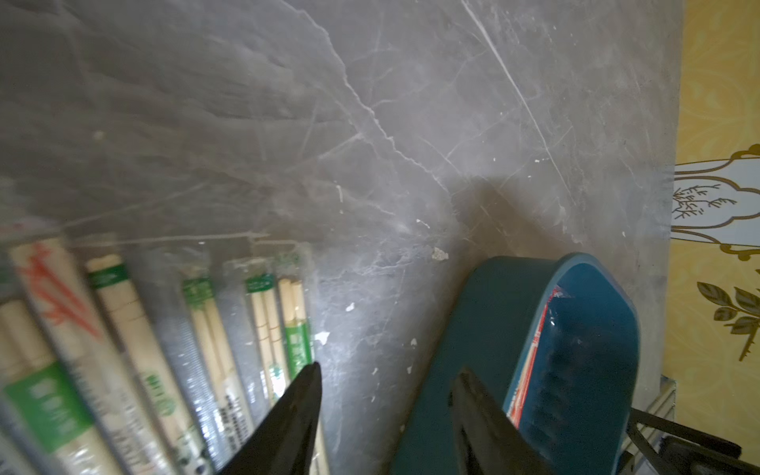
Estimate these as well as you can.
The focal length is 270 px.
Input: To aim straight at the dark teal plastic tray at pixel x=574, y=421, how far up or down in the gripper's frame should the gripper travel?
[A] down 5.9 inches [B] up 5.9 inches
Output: A
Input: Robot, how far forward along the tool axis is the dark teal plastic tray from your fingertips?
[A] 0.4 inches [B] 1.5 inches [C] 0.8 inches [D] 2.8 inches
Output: D
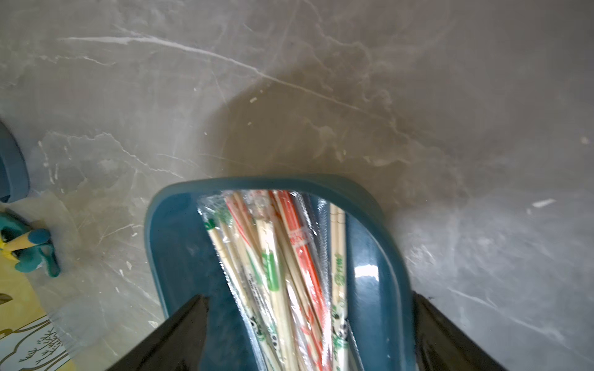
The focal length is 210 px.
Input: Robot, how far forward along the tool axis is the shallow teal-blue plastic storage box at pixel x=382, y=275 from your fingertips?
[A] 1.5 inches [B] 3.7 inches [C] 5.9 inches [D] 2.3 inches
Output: A
